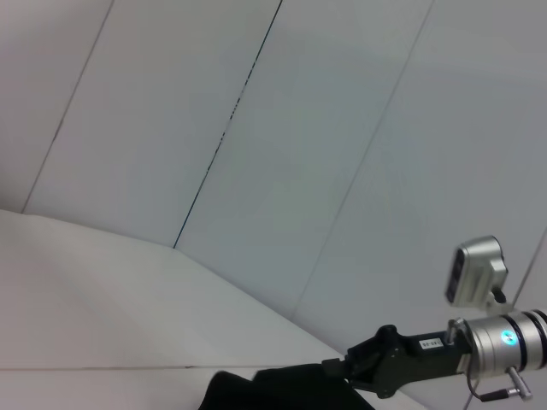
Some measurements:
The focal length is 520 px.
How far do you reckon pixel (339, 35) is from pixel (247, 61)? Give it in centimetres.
24.7 centimetres
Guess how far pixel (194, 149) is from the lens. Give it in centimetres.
129.0 centimetres
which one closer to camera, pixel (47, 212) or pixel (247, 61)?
pixel (47, 212)
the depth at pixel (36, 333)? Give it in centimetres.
53.6 centimetres
